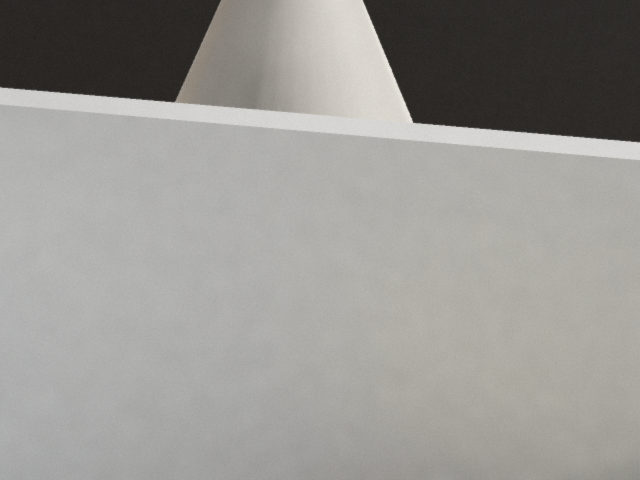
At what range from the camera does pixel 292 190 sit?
0.30 m

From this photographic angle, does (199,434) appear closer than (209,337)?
No

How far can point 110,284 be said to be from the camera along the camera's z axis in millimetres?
324

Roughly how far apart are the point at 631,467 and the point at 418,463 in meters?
0.06

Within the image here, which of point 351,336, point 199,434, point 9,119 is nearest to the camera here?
point 9,119

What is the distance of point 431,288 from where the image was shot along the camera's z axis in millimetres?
311

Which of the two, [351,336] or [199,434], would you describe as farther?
[199,434]

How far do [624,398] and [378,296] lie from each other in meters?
0.07

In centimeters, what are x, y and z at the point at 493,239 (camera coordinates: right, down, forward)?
(4.4, 0.0, 30.0)

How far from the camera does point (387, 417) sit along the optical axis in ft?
1.12

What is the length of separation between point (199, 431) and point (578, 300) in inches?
4.76

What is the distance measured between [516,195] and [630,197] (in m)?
0.03

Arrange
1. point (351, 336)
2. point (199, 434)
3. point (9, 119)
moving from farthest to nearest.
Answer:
point (199, 434) > point (351, 336) > point (9, 119)

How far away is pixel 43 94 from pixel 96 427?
0.367 ft

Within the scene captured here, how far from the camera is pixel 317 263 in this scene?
311mm

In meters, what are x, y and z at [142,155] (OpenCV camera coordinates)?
(-0.045, -0.021, 0.297)

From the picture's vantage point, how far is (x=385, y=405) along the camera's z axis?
339mm

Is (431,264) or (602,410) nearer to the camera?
(431,264)

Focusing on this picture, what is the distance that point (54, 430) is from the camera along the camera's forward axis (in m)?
0.36

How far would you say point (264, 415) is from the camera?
347 mm

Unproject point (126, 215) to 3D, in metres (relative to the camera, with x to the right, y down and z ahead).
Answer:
(-0.051, -0.006, 0.309)

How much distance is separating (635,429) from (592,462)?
0.058ft

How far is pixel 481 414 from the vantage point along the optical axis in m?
0.34
